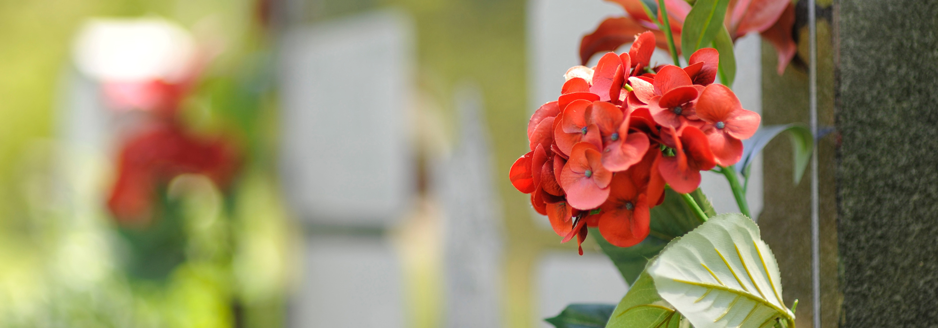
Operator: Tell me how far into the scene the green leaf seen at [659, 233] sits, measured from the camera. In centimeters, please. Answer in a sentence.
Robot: It's about 42.4 cm away.
